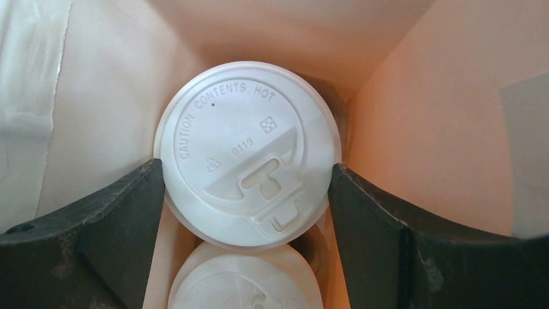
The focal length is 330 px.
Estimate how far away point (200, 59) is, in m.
0.175
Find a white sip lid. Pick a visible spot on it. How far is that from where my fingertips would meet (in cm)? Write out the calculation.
Where the fingertips would meet: at (246, 171), depth ~ 14.9 cm
White sip lid: at (249, 148), depth ~ 14.1 cm
Forward = object depth - fingertip depth = 14.1 - 14.9 = -0.8 cm
Right of the fingertips ~ 0.1 cm
Down from the fingertips ~ -1.1 cm
Total distance = sqrt(forward**2 + right**2 + down**2) = sqrt((-0.8)**2 + 0.1**2 + (-1.1)**2) = 1.4 cm
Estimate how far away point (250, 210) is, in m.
0.137
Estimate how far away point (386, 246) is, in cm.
8.6
